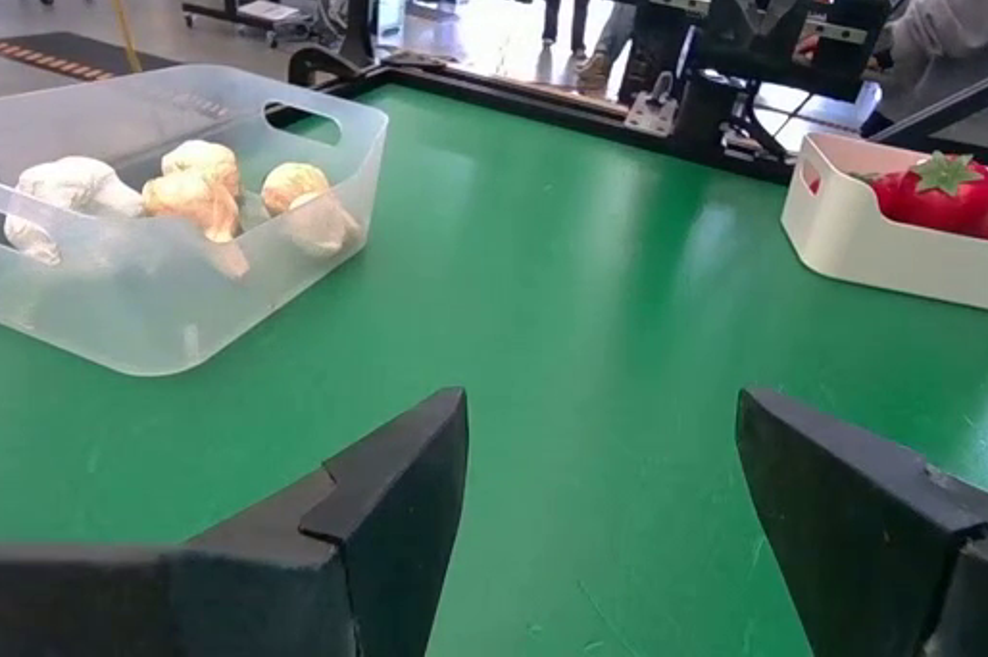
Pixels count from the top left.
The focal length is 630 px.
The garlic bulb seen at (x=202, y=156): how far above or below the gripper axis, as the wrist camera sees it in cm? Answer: 2.1 centimeters up in the tool frame.
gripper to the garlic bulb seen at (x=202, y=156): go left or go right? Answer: Should be left.
